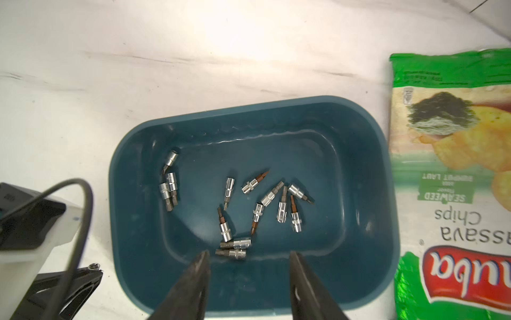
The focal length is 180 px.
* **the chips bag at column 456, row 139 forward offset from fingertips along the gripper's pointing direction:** 11.2 centimeters
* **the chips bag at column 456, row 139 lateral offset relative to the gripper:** 21.0 centimeters right
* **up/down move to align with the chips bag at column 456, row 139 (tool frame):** 2.4 centimeters up
